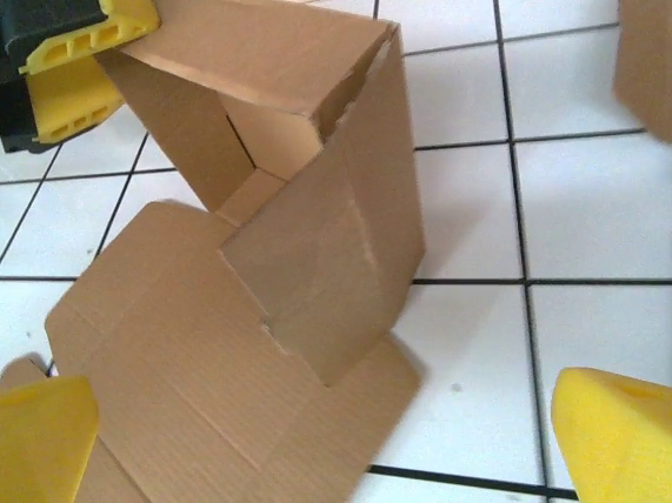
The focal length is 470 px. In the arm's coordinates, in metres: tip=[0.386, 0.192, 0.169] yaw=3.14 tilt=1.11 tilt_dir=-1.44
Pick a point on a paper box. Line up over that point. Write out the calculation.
Paper box: at (225, 329)
Where the gripper would land: (414, 490)
Error right in the image ≈ -0.103 m
Error up in the image ≈ 0.093 m
Image right, in the arm's axes = (cos(yaw), sin(yaw)) = (cos(3.14), sin(3.14)) = (-1.000, 0.002)
Image up, in the arm's axes = (-sin(yaw), cos(yaw)) = (-0.002, -1.000)
Move = error right × image right + error up × image up = -0.103 × (-1.000, 0.002) + 0.093 × (-0.002, -1.000) = (0.103, -0.093) m
New position = tip + move = (0.386, 0.192) + (0.103, -0.093) = (0.489, 0.099) m
Distance to move = √(0.103² + (-0.093)²) = 0.139 m
Lined up before moving (within 0.02 m)? 0.139 ≥ 0.02, so no
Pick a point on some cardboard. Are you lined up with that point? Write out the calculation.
Cardboard: at (652, 56)
Where the gripper would land: (414, 490)
Error right in the image ≈ 0.183 m
Error up in the image ≈ 0.224 m
Image right, in the arm's axes = (cos(yaw), sin(yaw)) = (cos(3.14), sin(3.14)) = (-1.000, 0.002)
Image up, in the arm's axes = (-sin(yaw), cos(yaw)) = (-0.002, -1.000)
Move = error right × image right + error up × image up = 0.183 × (-1.000, 0.002) + 0.224 × (-0.002, -1.000) = (-0.183, -0.224) m
New position = tip + move = (0.386, 0.192) + (-0.183, -0.224) = (0.203, -0.032) m
Distance to move = √((-0.183)² + (-0.224)²) = 0.289 m
Lined up (within 0.02 m)? 0.289 ≥ 0.02, so no
